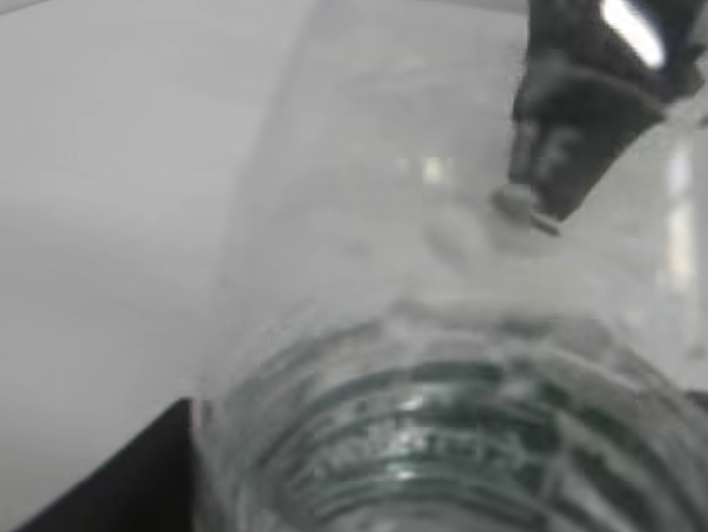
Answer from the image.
How far away does point 17,73 sit from the point where this was shot? -> 42.2 cm
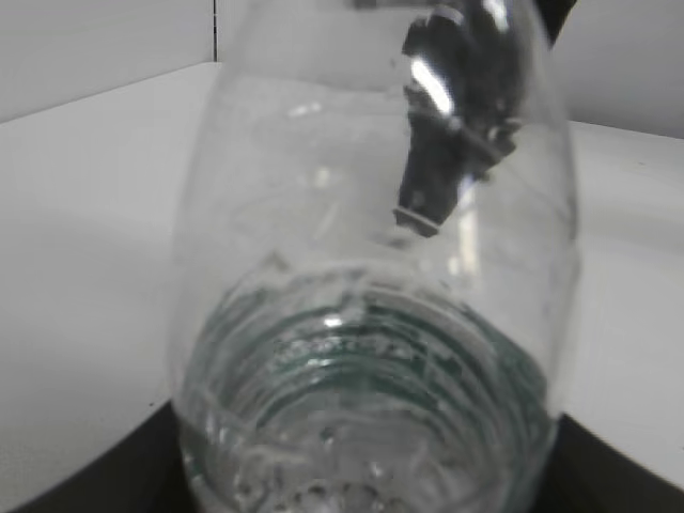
How far away does point 637,30 sit from the point where this was shot? -> 55.3 cm
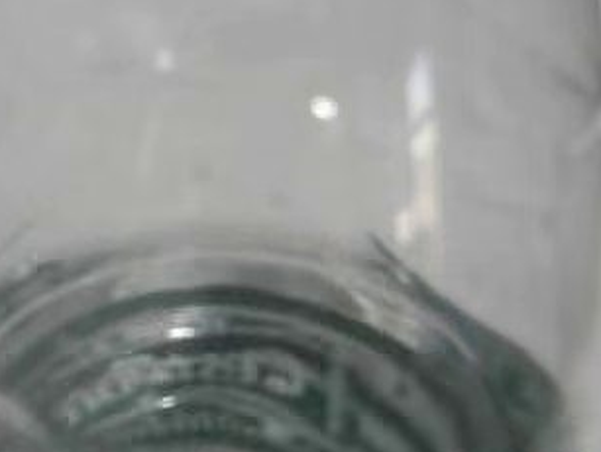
How far away does point 458,211 sit from the point where this was shot? -> 29.3 cm
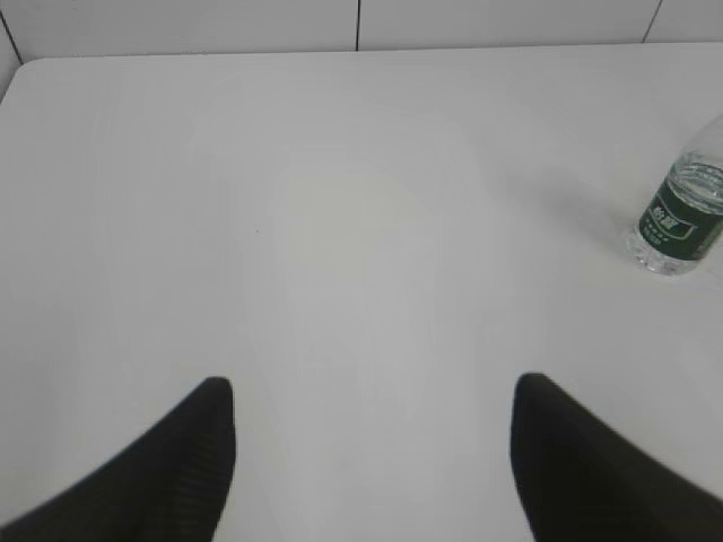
How far away does point 32,127 sit from the point where this was shot? -> 56.0 cm
